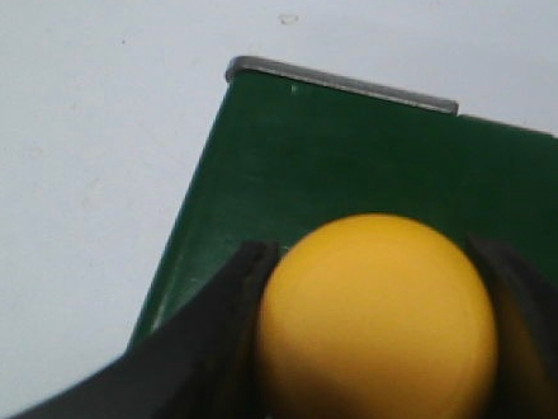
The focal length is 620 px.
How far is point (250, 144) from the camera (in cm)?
19.9
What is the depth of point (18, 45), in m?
0.290
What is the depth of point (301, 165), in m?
0.196
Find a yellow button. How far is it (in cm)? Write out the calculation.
Location: (377, 344)
Opposite edges: (258, 343), (495, 343)
Apparent size = 495 - 258 = 237 px
True size ≈ 3.7 cm
Depth = focal length × true size / apparent size = 620 × 3.7 / 237 = 9.7 cm
